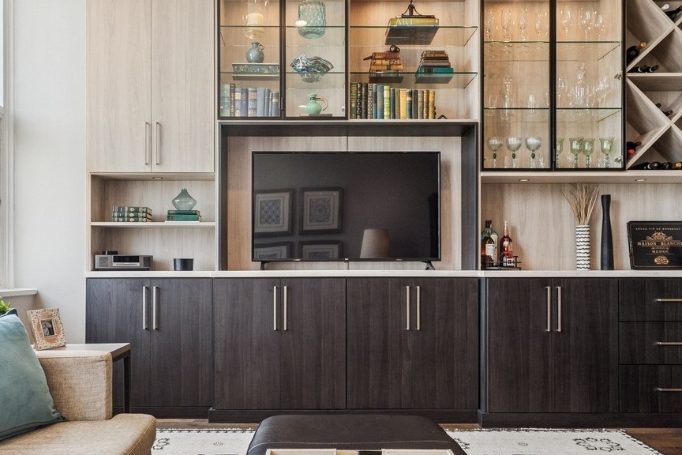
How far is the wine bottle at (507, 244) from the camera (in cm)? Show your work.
Edges: (506, 220), (508, 268)
True span ~ 30.5 cm
Span in pixels = sqrt((508 - 506)**2 + (268 - 220)**2) = 48 px
Focal length ~ 600 px
Depth = focal length * true span / span in pixels = 600 * 30.5 / 48 = 381.2 cm
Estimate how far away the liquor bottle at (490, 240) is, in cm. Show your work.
Edges: (488, 219), (490, 268)
True span ~ 31.2 cm
Span in pixels = sqrt((490 - 488)**2 + (268 - 219)**2) = 49 px
Depth = focal length * true span / span in pixels = 600 * 31.2 / 49 = 382.0 cm
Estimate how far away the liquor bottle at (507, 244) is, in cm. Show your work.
Edges: (506, 220), (508, 268)
True span ~ 30.5 cm
Span in pixels = sqrt((508 - 506)**2 + (268 - 220)**2) = 48 px
Depth = focal length * true span / span in pixels = 600 * 30.5 / 48 = 381.2 cm
